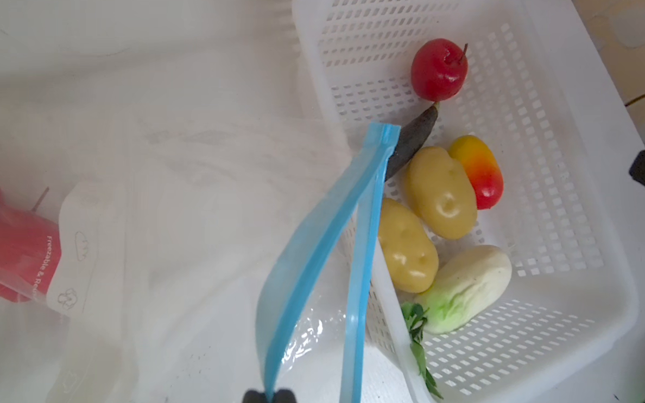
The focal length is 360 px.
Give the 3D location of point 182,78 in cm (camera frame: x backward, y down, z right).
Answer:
(-34.5, -11.4, -14.1)

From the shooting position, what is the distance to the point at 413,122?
0.41 m

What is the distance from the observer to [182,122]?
33.5 cm

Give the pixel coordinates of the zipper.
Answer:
[313,246]

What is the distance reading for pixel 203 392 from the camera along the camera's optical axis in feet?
0.96

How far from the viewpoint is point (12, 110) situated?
10.81 inches

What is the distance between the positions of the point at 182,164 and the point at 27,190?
5.06 inches

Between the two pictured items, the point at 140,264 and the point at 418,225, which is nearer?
the point at 140,264

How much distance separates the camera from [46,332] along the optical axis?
25.3cm

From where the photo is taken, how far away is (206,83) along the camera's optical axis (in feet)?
1.16

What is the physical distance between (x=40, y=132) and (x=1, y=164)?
38mm

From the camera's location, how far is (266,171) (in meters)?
0.36

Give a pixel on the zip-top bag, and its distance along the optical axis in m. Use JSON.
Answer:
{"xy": [145, 194], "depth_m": 0.306}

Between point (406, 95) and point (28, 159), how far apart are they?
1.302 feet

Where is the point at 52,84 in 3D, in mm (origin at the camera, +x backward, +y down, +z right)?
(-293, -98, -241)

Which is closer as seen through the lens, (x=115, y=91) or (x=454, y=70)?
(x=115, y=91)

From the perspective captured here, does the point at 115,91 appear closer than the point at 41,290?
No

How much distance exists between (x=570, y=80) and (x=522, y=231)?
0.970ft

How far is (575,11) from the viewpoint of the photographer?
64.9cm
